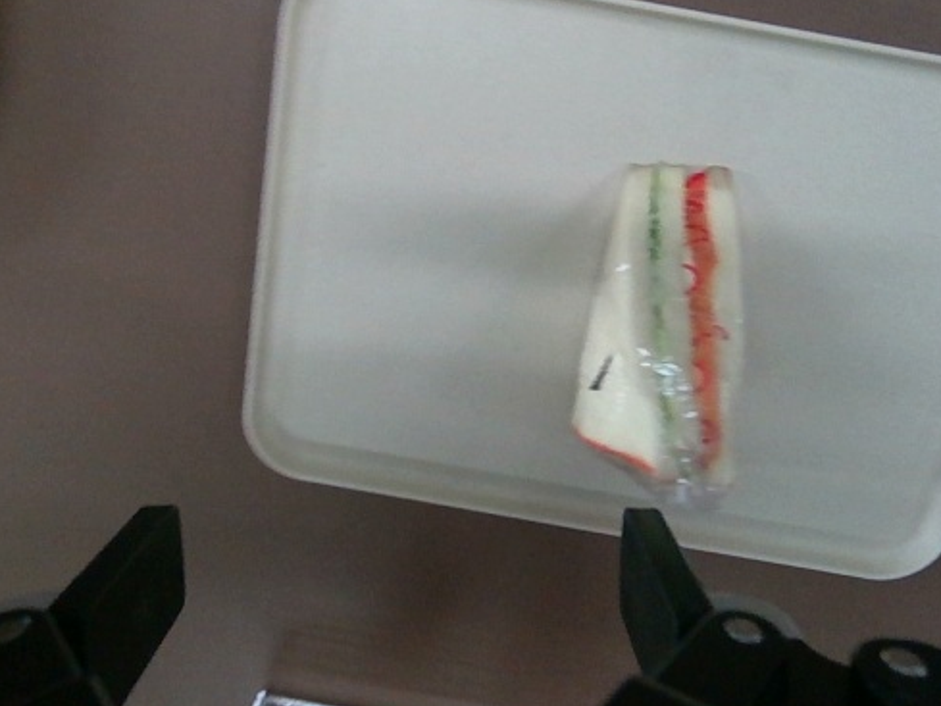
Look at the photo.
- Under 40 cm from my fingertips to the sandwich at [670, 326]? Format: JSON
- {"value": true}
